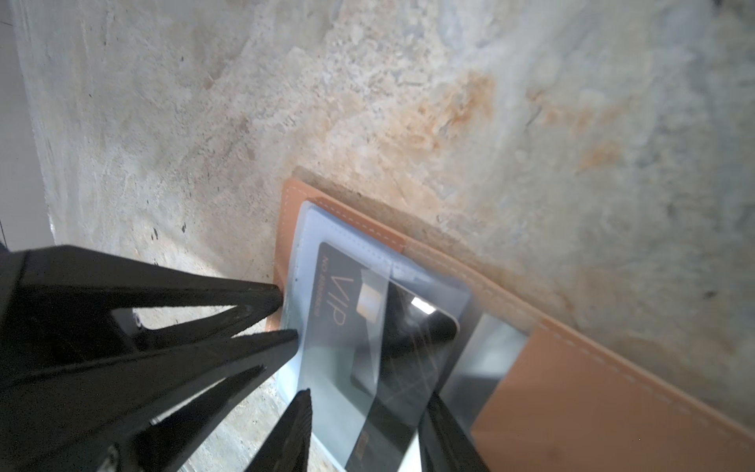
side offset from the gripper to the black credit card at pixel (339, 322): left by 1.2 cm
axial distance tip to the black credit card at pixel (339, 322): 2.8 cm
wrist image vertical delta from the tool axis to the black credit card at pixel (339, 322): up by 1.0 cm
